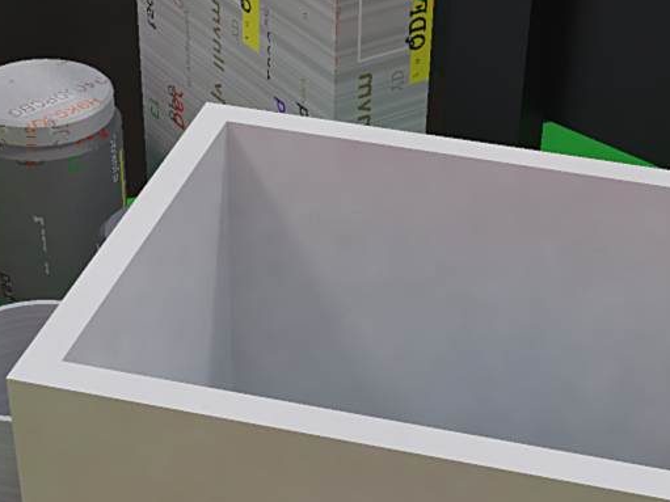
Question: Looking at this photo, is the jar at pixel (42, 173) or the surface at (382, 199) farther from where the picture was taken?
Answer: The jar at pixel (42, 173).

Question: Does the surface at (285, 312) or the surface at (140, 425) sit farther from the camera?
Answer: The surface at (285, 312).

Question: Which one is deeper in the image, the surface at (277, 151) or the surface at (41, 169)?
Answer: The surface at (41, 169).

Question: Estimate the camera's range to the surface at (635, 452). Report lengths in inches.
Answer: Approx. 26.9 in.

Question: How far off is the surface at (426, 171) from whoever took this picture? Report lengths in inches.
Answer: Approx. 25.0 in.

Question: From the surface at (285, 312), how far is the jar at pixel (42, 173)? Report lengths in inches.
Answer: Approx. 7.7 in.

